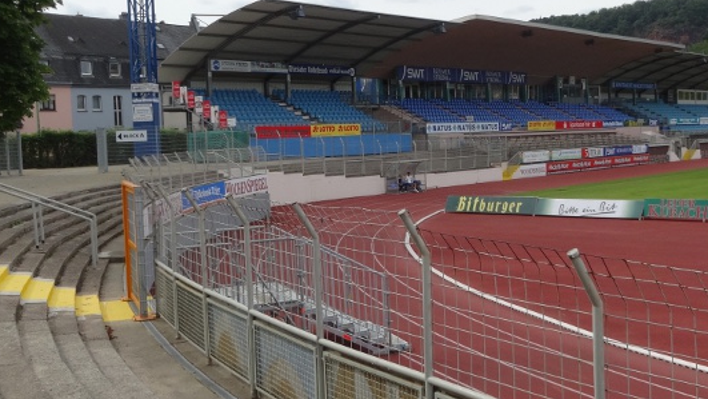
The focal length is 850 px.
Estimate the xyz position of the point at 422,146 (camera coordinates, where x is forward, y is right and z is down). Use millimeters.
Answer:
(50113, 4005, -3126)

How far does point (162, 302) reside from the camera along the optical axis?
14.1m

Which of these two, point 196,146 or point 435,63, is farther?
point 435,63

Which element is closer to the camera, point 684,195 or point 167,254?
point 167,254

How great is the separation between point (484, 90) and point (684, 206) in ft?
141

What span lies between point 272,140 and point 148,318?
964 inches

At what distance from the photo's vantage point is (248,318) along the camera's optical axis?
9.61 m

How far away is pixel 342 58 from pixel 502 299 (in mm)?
44357

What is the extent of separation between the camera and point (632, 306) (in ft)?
46.0

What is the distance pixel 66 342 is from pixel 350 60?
47038 millimetres

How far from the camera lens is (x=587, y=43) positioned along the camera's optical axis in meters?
66.7

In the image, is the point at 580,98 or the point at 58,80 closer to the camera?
the point at 58,80

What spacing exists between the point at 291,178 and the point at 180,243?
23489 millimetres

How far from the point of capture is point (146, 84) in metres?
39.4

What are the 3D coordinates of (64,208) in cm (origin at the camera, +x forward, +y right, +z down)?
(1909, -639, 21)

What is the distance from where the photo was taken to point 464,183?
4541 centimetres

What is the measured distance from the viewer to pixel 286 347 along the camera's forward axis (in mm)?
8827

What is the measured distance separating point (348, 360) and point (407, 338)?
10.5 ft

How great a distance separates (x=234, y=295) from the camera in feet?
34.7

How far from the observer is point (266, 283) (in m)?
10.0

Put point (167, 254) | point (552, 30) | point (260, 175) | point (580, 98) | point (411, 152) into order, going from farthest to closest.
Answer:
1. point (580, 98)
2. point (552, 30)
3. point (411, 152)
4. point (260, 175)
5. point (167, 254)

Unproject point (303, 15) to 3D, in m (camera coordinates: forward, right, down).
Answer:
(44.96, -2.63, -9.59)

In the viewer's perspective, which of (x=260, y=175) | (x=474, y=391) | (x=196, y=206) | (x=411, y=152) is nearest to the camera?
(x=474, y=391)
